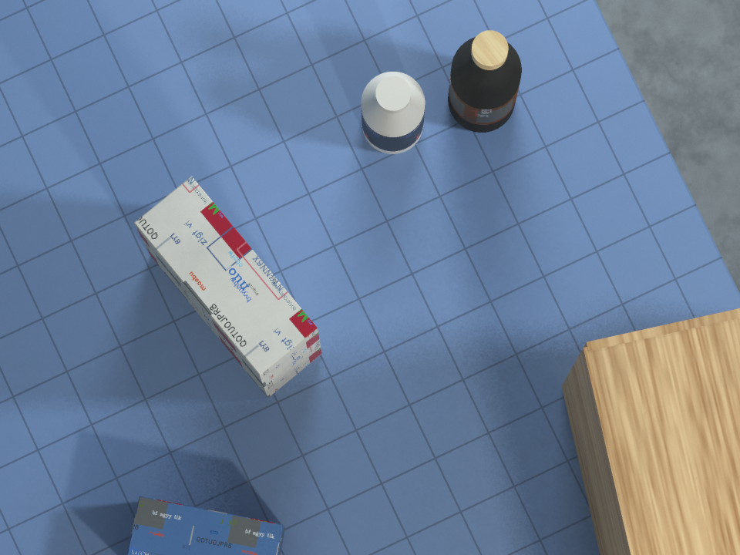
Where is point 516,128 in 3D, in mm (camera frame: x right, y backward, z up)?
(130, -2957, 132)

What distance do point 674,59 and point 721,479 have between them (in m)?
1.149

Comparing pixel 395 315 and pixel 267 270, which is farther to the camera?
pixel 395 315

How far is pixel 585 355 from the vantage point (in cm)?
261.5

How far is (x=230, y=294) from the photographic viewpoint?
8.978ft

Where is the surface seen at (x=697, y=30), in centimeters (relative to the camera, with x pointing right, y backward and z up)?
(36.2, -368.2, 27.3)

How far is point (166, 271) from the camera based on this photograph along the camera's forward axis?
2.891 metres

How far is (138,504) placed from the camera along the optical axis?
2846 mm

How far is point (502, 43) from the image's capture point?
8.964ft

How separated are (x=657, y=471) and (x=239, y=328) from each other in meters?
0.373

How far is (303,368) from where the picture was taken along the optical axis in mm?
2922

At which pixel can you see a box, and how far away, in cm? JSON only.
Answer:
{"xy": [230, 287], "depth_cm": 273.7}

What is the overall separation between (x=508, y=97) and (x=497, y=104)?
0.012m

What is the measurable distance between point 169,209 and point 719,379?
18.85 inches

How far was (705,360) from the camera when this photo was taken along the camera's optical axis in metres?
2.614

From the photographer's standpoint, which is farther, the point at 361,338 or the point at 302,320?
the point at 361,338

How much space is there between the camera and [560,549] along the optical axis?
2.909m
